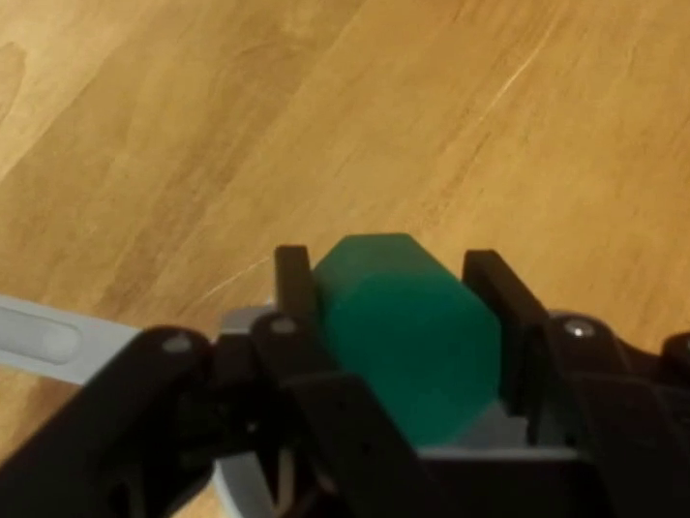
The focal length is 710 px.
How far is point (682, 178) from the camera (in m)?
0.275
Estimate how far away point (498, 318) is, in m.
0.145
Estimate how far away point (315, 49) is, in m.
0.303
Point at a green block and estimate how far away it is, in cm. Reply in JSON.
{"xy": [411, 328], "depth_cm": 14.2}
